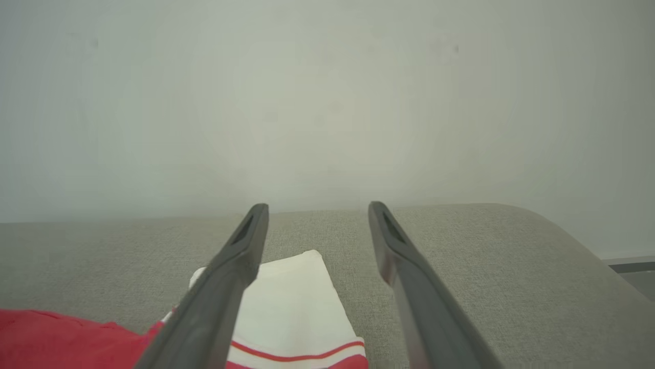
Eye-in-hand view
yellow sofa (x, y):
Not in view.
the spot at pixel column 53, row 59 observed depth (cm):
39
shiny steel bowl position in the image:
Not in view.
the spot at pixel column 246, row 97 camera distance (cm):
43
